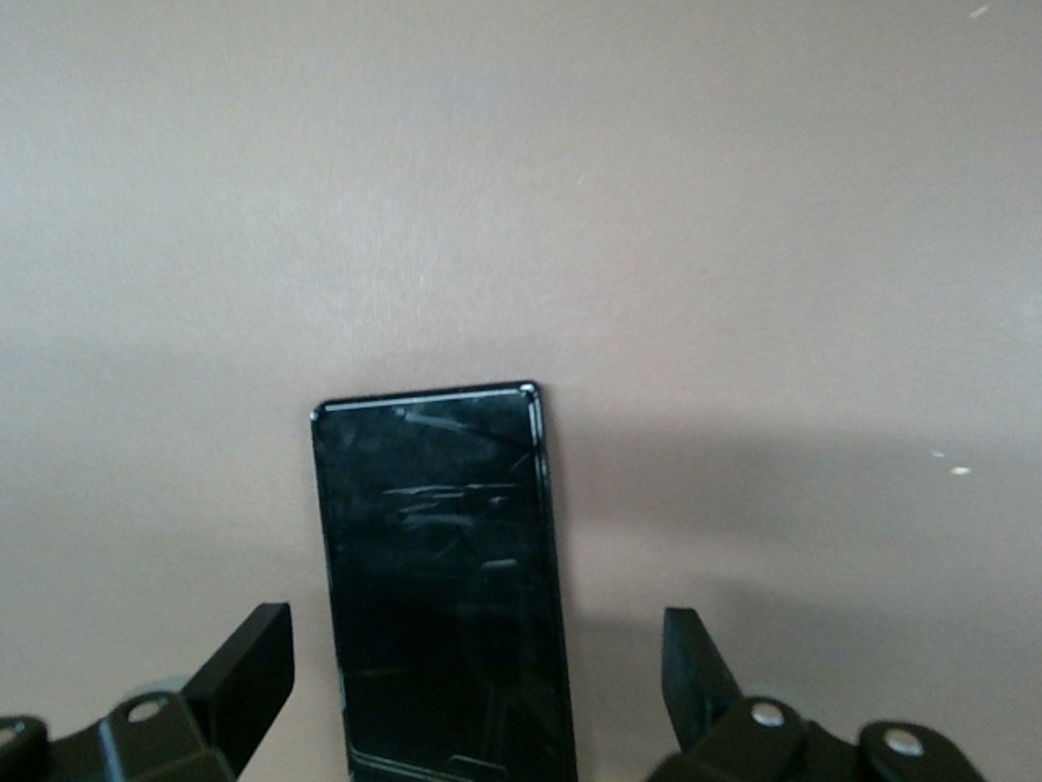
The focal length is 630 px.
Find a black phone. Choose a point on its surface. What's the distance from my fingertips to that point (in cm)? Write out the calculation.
Where the fingertips would meet: at (483, 623), depth ≈ 16.4 cm
Black phone: at (432, 476), depth ≈ 19.3 cm
Ahead = object depth - fingertip depth = 19.3 - 16.4 = 2.9 cm
Right of the fingertips ≈ -1.8 cm
Down from the fingertips ≈ -3.4 cm
Total distance = √(ahead² + right² + down²) = √(2.9² + (-1.8)² + (-3.4)²) = 4.8 cm
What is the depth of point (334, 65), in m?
0.200
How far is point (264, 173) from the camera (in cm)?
20.4
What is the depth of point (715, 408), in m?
0.195
